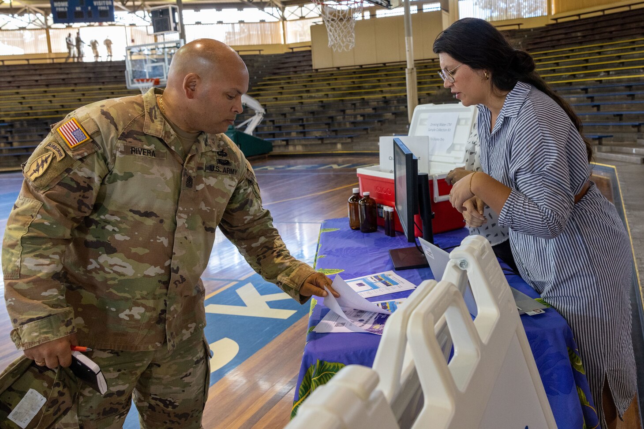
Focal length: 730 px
width of the red and white cooler?
Answer: About 0.64 m
What would a ruler say the black monitor stand is, lengthwise?
Answer: About 0.33 m
Give me the direct distance from the black monitor stand at (x=428, y=232) to the red and white cooler at (x=433, y=159).
Answer: About 0.92 m
Longest side of the small brown bottle at (x=354, y=209) — how long?
Answer: About 0.17 m
Which is closer to where the photo was taken from, the red and white cooler or the black monitor stand?
Answer: The black monitor stand
